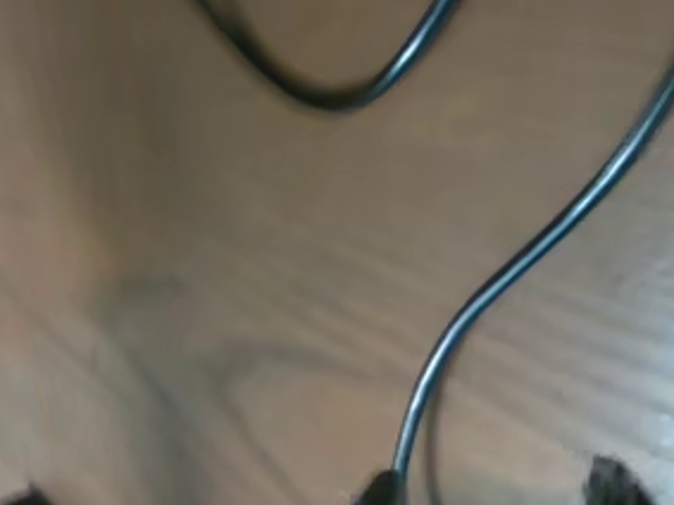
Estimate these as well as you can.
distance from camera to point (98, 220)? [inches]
About 14.1 inches
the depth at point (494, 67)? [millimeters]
About 172 millimeters
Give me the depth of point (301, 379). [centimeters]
About 26.4 centimeters
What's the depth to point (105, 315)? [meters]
About 0.376 meters
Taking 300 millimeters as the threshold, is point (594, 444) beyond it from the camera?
Nope
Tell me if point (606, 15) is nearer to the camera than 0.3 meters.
Yep
